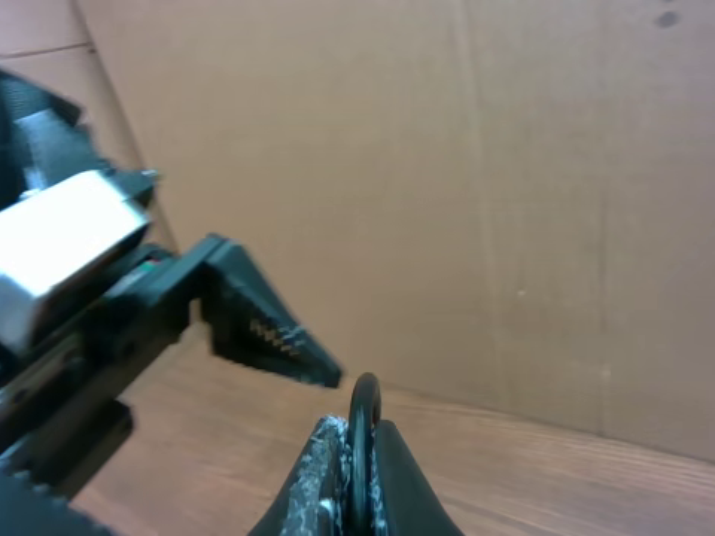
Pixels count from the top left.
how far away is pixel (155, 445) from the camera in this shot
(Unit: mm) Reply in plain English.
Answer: Pixel (155, 445) lies at roughly 877 mm from the camera.
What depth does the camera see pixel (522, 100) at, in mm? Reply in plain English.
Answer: In this image, the depth of pixel (522, 100) is roughly 502 mm.
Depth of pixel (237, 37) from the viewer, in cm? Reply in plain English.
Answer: The estimated depth of pixel (237, 37) from the camera is 66.7 cm.
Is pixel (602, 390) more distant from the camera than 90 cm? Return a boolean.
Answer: False
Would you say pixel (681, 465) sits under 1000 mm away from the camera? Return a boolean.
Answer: True
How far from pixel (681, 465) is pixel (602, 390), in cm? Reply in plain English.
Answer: The segment joining pixel (602, 390) and pixel (681, 465) has a length of 12.6 cm.
